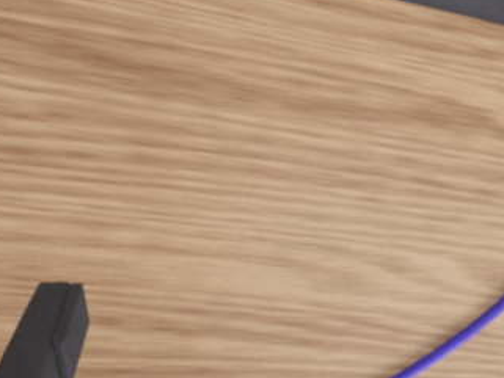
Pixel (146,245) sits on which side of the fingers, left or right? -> Left.
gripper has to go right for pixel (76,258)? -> No.
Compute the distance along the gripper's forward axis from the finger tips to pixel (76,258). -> ~83 millimeters.
